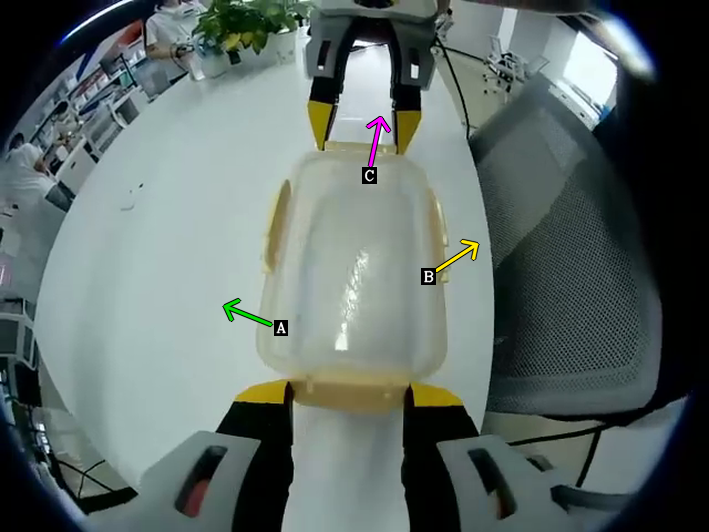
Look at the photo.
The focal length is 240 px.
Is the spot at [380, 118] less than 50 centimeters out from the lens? yep
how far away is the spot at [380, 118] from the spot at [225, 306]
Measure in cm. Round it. The actual distance between the spot at [225, 306] and the spot at [380, 118] is close to 37 centimeters.
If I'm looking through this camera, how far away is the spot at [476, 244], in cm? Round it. The spot at [476, 244] is at a depth of 24 centimeters.
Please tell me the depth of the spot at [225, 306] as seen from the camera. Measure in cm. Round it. The camera is separated from the spot at [225, 306] by 22 centimeters.
